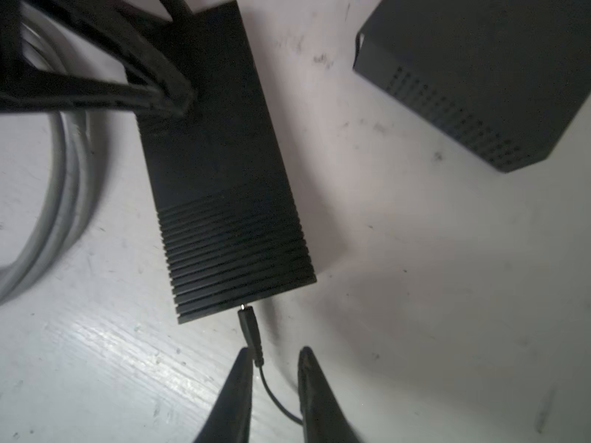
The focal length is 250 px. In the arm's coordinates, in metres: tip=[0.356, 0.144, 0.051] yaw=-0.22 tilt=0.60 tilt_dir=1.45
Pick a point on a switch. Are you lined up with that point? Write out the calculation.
Switch: at (230, 192)
Going straight down, the gripper lands at: (278, 328)
Gap right in the image ~ -0.021 m
Gap up in the image ~ 0.064 m
Image right, in the arm's axes = (cos(yaw), sin(yaw)) = (cos(-0.22), sin(-0.22)) = (0.976, -0.218)
Image up, in the arm's axes = (-sin(yaw), cos(yaw)) = (0.218, 0.976)
Move = gap right * image right + gap up * image up = -0.021 * (0.976, -0.218) + 0.064 * (0.218, 0.976) = (-0.007, 0.067) m
Goal = tip + move = (0.356, 0.144) + (-0.007, 0.067) = (0.349, 0.211) m
Distance to move = sqrt((-0.007)**2 + 0.067**2) = 0.067 m
Lined up (within 0.02 m)? 0.067 >= 0.02, so no
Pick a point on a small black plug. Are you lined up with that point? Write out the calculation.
Small black plug: at (248, 325)
Going straight down, the gripper lands at: (278, 328)
Gap right in the image ~ -0.014 m
Gap up in the image ~ 0.006 m
Image right, in the arm's axes = (cos(yaw), sin(yaw)) = (cos(-0.22), sin(-0.22)) = (0.976, -0.218)
Image up, in the arm's axes = (-sin(yaw), cos(yaw)) = (0.218, 0.976)
Move = gap right * image right + gap up * image up = -0.014 * (0.976, -0.218) + 0.006 * (0.218, 0.976) = (-0.012, 0.009) m
Goal = tip + move = (0.356, 0.144) + (-0.012, 0.009) = (0.344, 0.153) m
Distance to move = sqrt((-0.012)**2 + 0.009**2) = 0.015 m
Lined up (within 0.02 m)? 0.015 < 0.02, so yes
